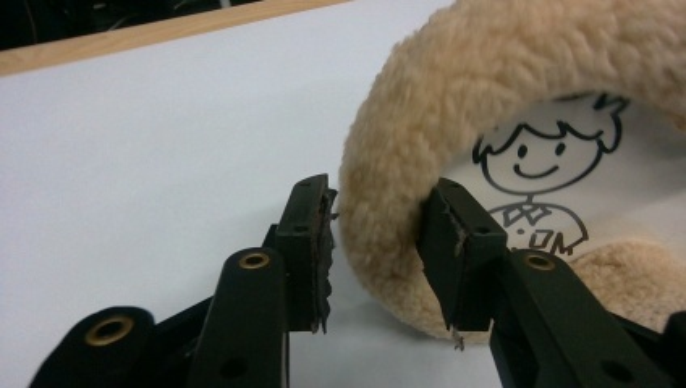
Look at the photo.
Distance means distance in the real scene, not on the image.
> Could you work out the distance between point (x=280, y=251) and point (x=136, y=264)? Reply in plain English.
Measured in 3D, the distance from point (x=280, y=251) to point (x=136, y=264) is 0.128 m.
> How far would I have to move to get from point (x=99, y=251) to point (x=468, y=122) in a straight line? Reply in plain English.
Measured point to point, point (x=99, y=251) and point (x=468, y=122) are 0.181 m apart.
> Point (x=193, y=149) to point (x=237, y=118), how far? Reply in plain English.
Measured in 3D, the distance from point (x=193, y=149) to point (x=237, y=118) is 0.037 m.
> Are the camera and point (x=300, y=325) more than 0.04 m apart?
yes
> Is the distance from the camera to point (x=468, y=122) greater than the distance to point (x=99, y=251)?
no
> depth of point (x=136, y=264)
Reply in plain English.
Point (x=136, y=264) appears at a camera distance of 0.168 m.
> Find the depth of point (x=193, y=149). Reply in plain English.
Point (x=193, y=149) has a depth from the camera of 0.219 m.
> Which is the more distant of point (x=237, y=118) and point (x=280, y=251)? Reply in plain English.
Ranking point (x=237, y=118) and point (x=280, y=251) by depth, the farther comes out as point (x=237, y=118).
